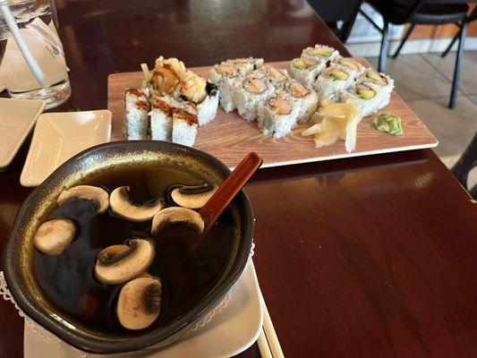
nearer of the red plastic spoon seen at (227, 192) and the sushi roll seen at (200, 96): the red plastic spoon
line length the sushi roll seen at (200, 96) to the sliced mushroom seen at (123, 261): 23.1 cm
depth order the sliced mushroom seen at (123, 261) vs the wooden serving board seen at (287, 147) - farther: the wooden serving board
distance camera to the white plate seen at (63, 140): 48.8 cm
